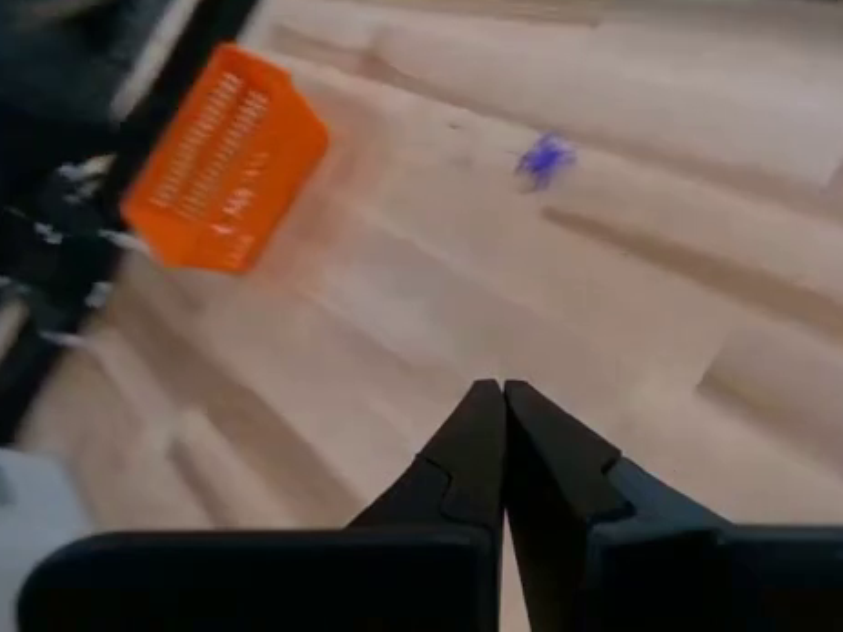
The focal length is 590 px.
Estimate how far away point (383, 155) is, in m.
0.392
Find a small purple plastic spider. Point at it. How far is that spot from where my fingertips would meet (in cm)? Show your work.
Where the fingertips would meet: at (508, 404), depth ≈ 10.9 cm
Small purple plastic spider: at (547, 157), depth ≈ 31.9 cm
Forward = object depth - fingertip depth = 31.9 - 10.9 = 21.0 cm
Right of the fingertips ≈ 4.1 cm
Down from the fingertips ≈ -9.7 cm
Distance = √(forward² + right² + down²) = √(21.0² + 4.1² + (-9.7)²) = 23.5 cm
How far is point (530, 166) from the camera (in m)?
0.323
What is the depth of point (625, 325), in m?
0.268
